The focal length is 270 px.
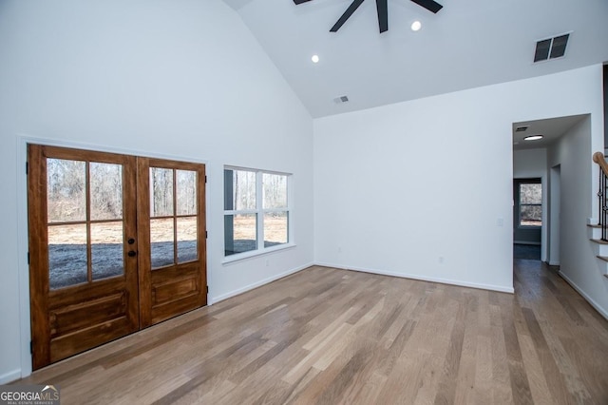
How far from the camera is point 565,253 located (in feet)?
16.5

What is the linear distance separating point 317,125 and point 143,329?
16.5 feet

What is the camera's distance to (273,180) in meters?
5.32

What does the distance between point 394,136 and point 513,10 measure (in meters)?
2.37

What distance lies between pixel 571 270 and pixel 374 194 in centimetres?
355

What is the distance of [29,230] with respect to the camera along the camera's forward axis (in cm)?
233

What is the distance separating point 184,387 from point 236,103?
3745 mm

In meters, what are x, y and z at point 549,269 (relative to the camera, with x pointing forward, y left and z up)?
(5.64, -5.17, -1.41)

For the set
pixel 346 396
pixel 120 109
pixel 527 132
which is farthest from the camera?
pixel 527 132

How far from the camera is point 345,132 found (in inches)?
231

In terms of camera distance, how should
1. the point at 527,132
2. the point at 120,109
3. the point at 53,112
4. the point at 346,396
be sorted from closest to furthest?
the point at 346,396 → the point at 53,112 → the point at 120,109 → the point at 527,132

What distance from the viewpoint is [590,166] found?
3838 mm

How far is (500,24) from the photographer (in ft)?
11.6

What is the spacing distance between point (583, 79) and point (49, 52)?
6479 mm

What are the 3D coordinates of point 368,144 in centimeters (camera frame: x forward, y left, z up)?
(559, -134, 120)

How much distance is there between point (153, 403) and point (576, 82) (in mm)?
6274

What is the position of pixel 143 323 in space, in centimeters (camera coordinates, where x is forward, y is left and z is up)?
(314, 187, -142)

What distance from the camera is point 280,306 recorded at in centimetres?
379

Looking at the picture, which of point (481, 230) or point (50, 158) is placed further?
point (481, 230)

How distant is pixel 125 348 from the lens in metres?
2.73

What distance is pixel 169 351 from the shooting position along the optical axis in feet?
8.77

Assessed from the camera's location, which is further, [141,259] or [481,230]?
[481,230]

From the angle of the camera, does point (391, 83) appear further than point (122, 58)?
Yes
